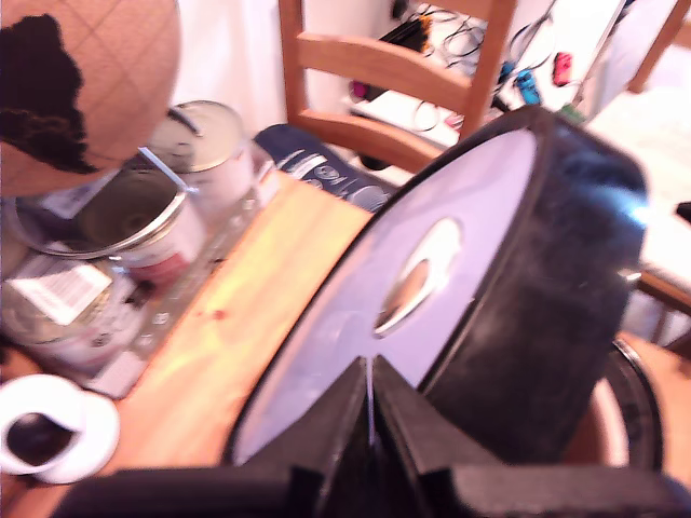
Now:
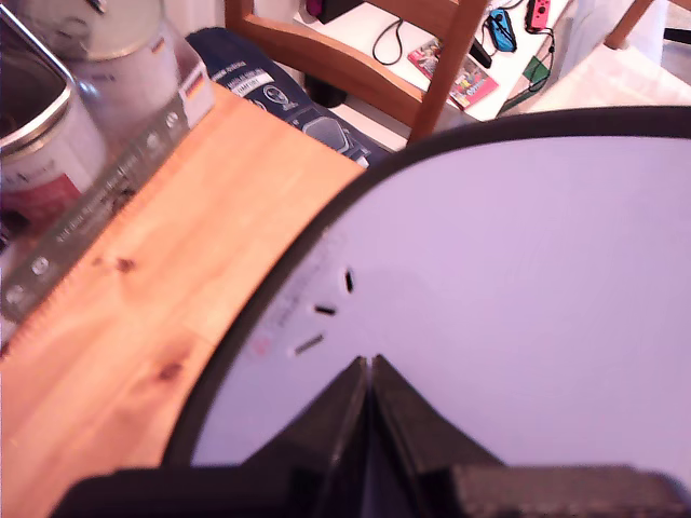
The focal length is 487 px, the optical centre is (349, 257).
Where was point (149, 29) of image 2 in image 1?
[233, 144]
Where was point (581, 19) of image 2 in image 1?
[615, 62]
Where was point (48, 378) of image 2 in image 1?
[168, 401]
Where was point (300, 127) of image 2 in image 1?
[347, 198]
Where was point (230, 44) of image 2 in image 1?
[290, 137]
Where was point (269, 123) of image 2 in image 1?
[321, 197]
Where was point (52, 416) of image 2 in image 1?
[172, 429]
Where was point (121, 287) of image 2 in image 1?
[217, 331]
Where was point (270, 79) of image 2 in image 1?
[323, 159]
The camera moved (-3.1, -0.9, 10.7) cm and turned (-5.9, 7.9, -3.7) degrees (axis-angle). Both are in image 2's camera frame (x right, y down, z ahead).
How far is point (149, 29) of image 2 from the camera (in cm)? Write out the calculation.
Match in image 1: (233, 144)
Lens distortion: small
With the camera's turn undone = (233, 144) rotated by (5.9, -7.9, 3.7) degrees = (164, 73)
Shift in y = 73 - 29 = 44 px
Pixels from centre = 73 - 257 = -184 px
Depth = (focal length * move down - pixels from centre * move ahead) / shift = (487 * (-0.9) - (-184) * 10.7) / 44 = (-438.3 - (-1968.8)) / 44 = 1530.5 / 44 = 34.8 cm
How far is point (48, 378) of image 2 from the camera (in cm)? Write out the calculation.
Match in image 1: (168, 401)
Lens distortion: small
With the camera's turn undone = (168, 401) rotated by (5.9, -7.9, 3.7) degrees = (85, 341)
Shift in x = 85 - 48 = 37 px
Pixels from centre = 85 - 349 = -264 px
Depth = (focal length * move right - pixels from centre * move ahead) / shift = (487 * (-3.1) - (-264) * 10.7) / 37 = (-1509.7 - (-2824.8)) / 37 = 1315.1 / 37 = 35.5 cm
